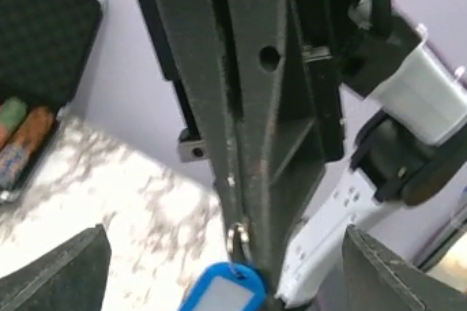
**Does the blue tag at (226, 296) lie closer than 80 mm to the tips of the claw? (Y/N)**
Y

